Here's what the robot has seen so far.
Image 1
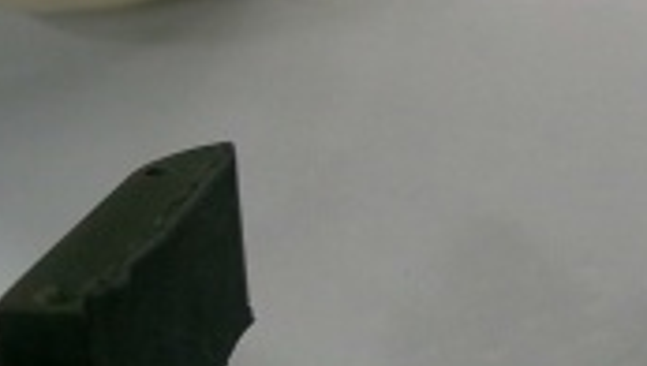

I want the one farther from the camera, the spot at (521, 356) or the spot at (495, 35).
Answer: the spot at (495, 35)
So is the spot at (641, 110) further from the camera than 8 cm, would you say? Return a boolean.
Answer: true
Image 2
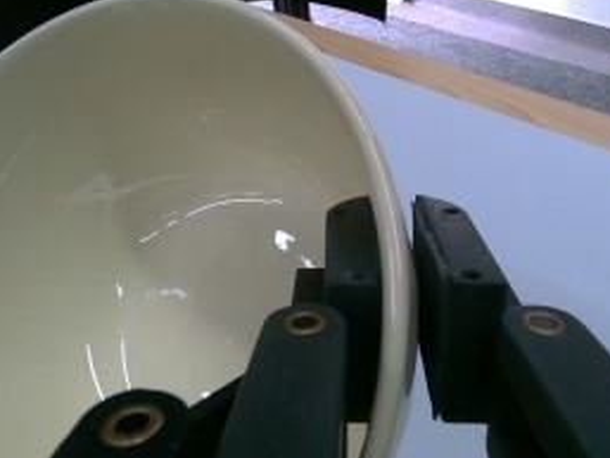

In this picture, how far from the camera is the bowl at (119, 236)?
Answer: approx. 19.1 cm
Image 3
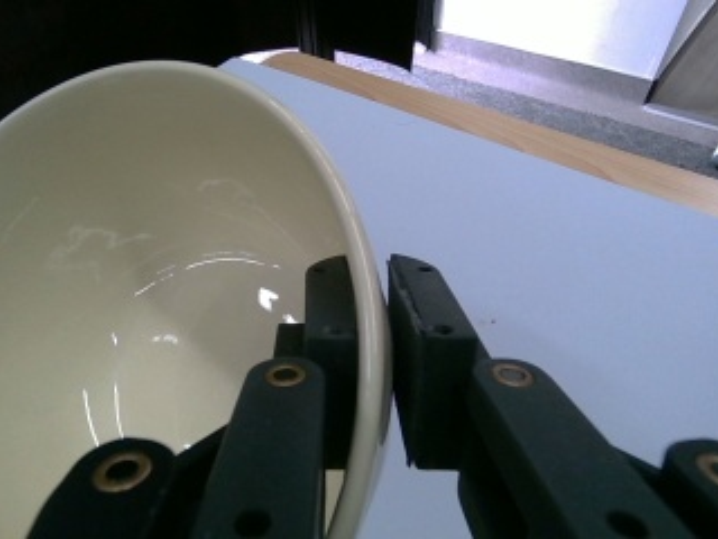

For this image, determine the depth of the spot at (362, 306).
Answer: approx. 8.2 cm
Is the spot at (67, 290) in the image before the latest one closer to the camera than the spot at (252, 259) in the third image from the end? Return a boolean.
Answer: false
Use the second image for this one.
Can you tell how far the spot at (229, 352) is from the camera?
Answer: approx. 18.1 cm
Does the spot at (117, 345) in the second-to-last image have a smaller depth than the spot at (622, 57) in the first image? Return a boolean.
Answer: false
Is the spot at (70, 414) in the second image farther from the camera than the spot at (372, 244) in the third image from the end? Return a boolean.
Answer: true
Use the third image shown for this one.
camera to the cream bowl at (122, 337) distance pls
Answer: approx. 17.8 cm
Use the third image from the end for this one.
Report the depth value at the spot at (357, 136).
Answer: approx. 15.0 cm
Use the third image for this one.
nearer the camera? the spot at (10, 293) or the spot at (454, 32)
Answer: the spot at (10, 293)
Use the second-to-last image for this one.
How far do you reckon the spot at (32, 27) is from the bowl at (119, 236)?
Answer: approx. 116.4 cm
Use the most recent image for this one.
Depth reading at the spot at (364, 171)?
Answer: approx. 34.5 cm
